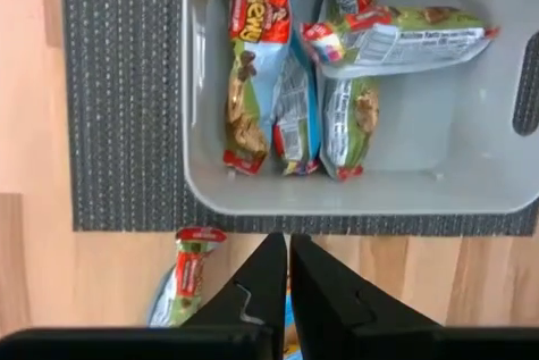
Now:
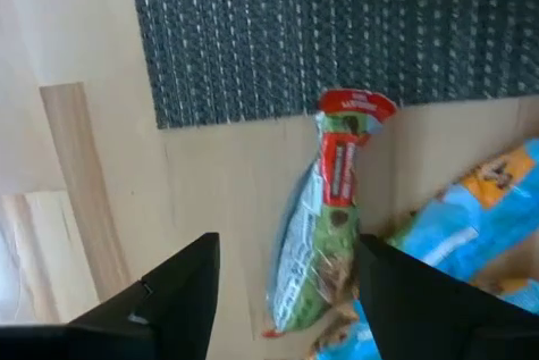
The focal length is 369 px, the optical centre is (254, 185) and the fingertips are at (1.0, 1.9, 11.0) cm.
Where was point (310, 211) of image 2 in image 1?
[169, 296]
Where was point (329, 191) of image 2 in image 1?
[180, 286]
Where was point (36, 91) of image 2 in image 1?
out of view
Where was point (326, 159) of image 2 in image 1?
[179, 267]
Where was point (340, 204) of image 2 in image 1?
[187, 295]
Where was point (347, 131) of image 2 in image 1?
[192, 252]
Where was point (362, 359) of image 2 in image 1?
out of view
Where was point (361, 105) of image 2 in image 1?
[205, 235]
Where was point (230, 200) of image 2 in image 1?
[119, 282]
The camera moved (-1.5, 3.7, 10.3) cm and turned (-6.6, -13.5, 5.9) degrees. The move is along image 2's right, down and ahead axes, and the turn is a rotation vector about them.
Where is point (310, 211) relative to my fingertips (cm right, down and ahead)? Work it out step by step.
Same point in image 1: (169, 296)
Lens distortion: small
Corrected for the turn = (169, 296) rotated by (6.6, 13.5, -5.9) degrees = (267, 252)
Parallax in x = 267 - 310 = -43 px
Pixels from centre = 267 - 254 = 13 px
Depth = (focal length · move right - pixels from centre · move ahead) / parallax = (369 · (-1.5) - 13 · 10.3) / (-43) = (-553.5 - 133.9) / (-43) = -687.4 / (-43) = 16.0 cm
Right of the camera = (x - centre x) · depth / focal length = (310 - 254) · 16.0 / 369 = 2.4 cm
Down from the camera = (y - centre y) · depth / focal length = (211 - 185) · 16.0 / 369 = 1.1 cm
Offset = (right, down, depth) - fingertips = (2.4, 1.1, 16.0) - (1.0, 1.9, 11.0) = (1.4, -0.8, 5.0) cm
Between the fingers? no
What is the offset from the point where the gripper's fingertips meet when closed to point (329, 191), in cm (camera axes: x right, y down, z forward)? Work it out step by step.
Same point in image 1: (180, 286)
Lens distortion: small
Corrected for the turn = (180, 286) rotated by (6.6, 13.5, -5.9) degrees = (277, 243)
Parallax in x = 277 - 329 = -52 px
Pixels from centre = 277 - 254 = 23 px
Depth = (focal length · move right - pixels from centre · move ahead) / parallax = (369 · (-1.5) - 23 · 10.3) / (-52) = (-553.5 - 236.9) / (-52) = -790.4 / (-52) = 15.2 cm
Right of the camera = (x - centre x) · depth / focal length = (329 - 254) · 15.2 / 369 = 3.1 cm
Down from the camera = (y - centre y) · depth / focal length = (191 - 185) · 15.2 / 369 = 0.2 cm
Offset = (right, down, depth) - fingertips = (3.1, 0.2, 15.2) - (1.0, 1.9, 11.0) = (2.1, -1.7, 4.2) cm
Between the fingers? no
